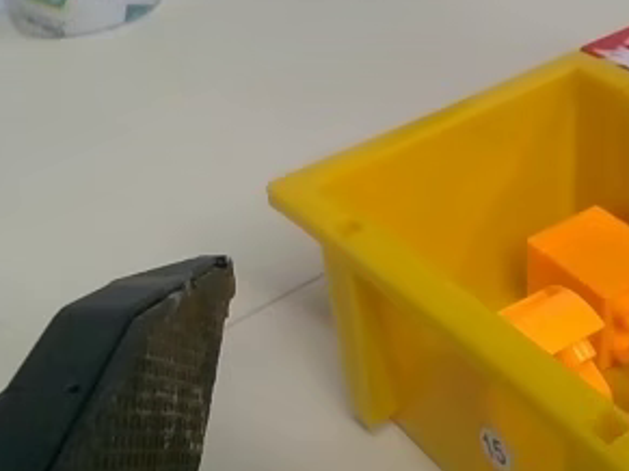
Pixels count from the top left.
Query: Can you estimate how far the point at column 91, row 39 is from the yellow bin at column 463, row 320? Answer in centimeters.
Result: Approx. 42.6 cm.
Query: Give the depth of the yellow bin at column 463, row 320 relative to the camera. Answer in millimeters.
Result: Approx. 181 mm.
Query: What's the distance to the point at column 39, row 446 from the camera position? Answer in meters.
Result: Approx. 0.066 m.
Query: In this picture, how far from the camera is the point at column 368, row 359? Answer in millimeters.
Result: Approx. 236 mm.
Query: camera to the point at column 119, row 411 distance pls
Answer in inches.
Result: Approx. 2.9 in.
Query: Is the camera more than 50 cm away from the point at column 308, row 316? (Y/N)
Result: N.
